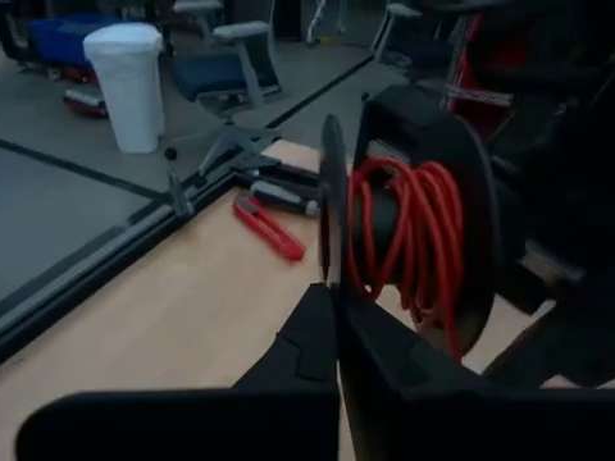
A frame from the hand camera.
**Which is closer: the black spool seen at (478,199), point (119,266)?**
The black spool seen at (478,199).

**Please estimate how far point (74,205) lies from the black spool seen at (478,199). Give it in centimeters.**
220.4 centimeters.

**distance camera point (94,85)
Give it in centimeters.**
308.1 centimeters.

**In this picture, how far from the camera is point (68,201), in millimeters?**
1995 millimeters.

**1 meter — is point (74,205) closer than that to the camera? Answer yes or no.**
No.

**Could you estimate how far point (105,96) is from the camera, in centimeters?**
228.1 centimeters.

